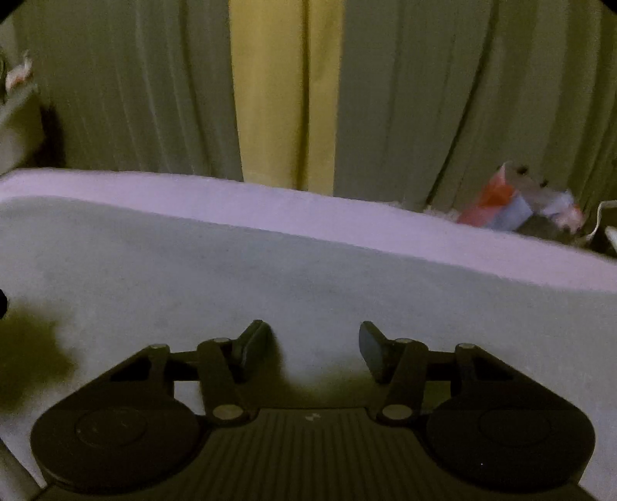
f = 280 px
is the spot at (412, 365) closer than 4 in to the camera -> yes
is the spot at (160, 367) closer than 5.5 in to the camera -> yes
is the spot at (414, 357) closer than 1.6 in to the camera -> no
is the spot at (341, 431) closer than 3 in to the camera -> yes
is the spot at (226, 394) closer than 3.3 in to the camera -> yes
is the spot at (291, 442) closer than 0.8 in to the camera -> no
